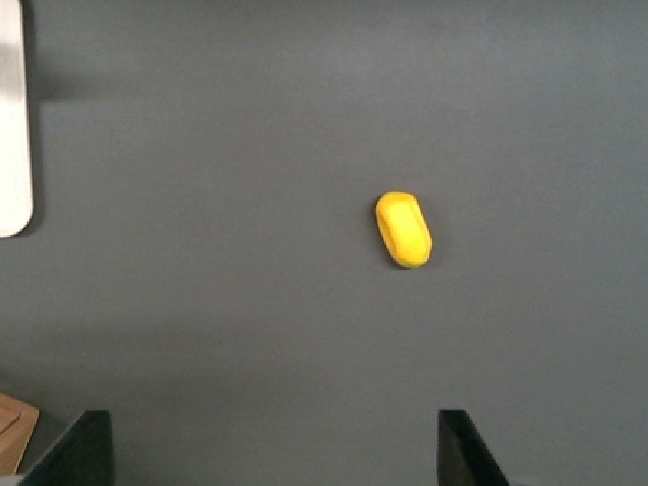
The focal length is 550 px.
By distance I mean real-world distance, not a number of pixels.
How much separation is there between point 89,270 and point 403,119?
37.7 cm

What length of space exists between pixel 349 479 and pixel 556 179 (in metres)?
0.415

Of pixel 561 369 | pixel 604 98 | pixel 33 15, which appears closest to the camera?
pixel 33 15

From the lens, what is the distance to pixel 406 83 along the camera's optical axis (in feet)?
1.903

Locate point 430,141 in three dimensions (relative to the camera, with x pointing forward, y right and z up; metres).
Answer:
(0.592, 0.113, 0.109)

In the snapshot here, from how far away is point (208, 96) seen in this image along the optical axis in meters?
0.572

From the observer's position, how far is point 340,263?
0.609 metres

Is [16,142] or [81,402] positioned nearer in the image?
[16,142]

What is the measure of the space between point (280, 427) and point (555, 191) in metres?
0.406

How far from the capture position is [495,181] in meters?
0.603

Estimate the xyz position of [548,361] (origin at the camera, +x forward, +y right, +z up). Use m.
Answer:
(0.641, 0.256, -0.136)

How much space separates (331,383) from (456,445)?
1.721ft

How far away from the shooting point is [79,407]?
622mm

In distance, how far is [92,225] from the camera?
1.931 ft

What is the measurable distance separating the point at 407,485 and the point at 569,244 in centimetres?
33.5

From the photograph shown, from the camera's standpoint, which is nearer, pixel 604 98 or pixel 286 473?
pixel 604 98

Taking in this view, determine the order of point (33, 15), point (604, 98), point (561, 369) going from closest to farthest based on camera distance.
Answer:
point (33, 15), point (604, 98), point (561, 369)

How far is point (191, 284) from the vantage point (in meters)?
0.605

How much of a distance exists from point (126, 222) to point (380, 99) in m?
0.302

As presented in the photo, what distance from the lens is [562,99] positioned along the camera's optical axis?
1.940 feet

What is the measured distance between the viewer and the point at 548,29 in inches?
22.77

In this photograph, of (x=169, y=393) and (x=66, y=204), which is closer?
(x=66, y=204)

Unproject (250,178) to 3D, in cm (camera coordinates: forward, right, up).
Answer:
(58.9, -7.9, 6.9)
